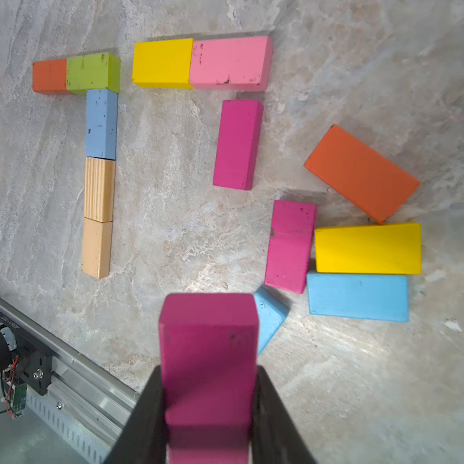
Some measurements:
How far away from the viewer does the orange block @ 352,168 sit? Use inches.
6.5 in
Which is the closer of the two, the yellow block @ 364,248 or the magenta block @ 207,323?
The magenta block
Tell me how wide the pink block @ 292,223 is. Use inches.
1.1 in
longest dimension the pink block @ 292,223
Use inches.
2.4 in
